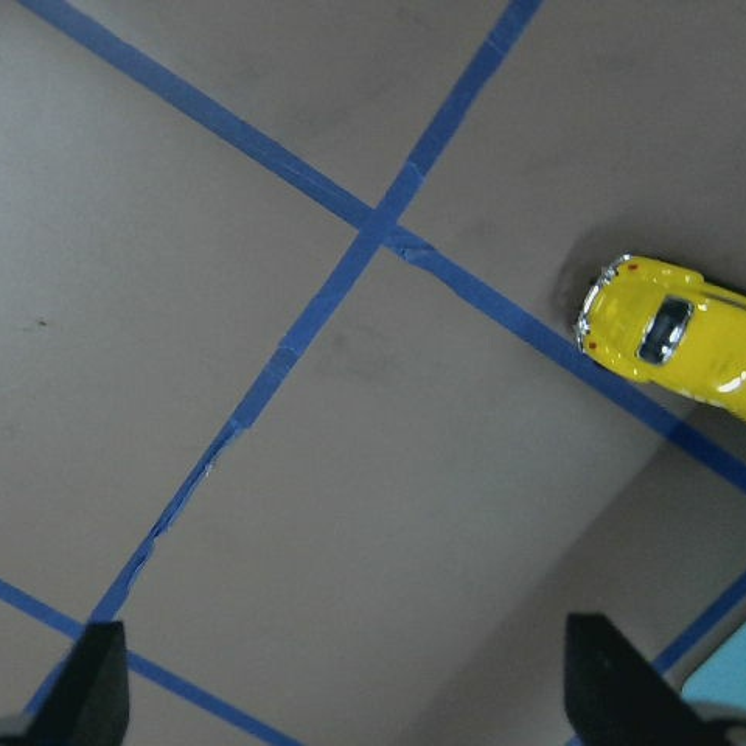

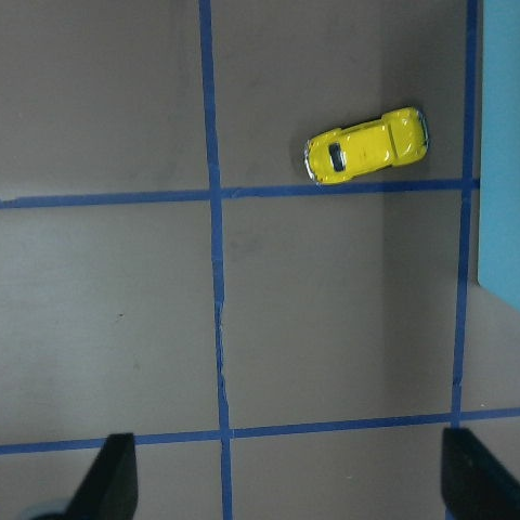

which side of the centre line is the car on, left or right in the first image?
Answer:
Right
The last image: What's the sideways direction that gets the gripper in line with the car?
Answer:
Right
